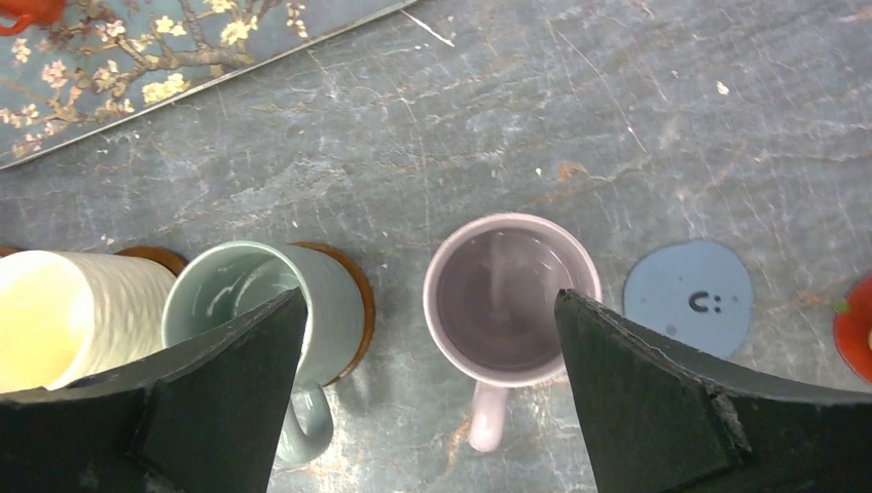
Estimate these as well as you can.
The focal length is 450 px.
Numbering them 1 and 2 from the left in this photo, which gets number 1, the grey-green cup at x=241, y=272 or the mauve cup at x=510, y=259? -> the grey-green cup
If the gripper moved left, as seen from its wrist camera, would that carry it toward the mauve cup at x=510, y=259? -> no
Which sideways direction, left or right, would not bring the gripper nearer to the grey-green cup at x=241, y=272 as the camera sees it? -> right
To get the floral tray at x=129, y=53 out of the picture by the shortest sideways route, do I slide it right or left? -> left
